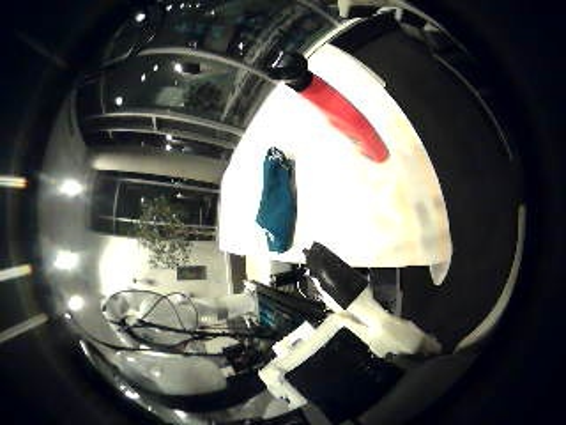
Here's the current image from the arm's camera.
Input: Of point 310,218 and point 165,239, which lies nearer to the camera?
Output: Point 310,218 is closest.
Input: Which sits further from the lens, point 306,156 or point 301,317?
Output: Farther: point 306,156
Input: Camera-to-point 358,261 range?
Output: I'd estimate 0.260 m.
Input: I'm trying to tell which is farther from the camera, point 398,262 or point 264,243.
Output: Point 264,243 is farther.
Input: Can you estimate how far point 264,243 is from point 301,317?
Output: Best guess: 0.354 m.
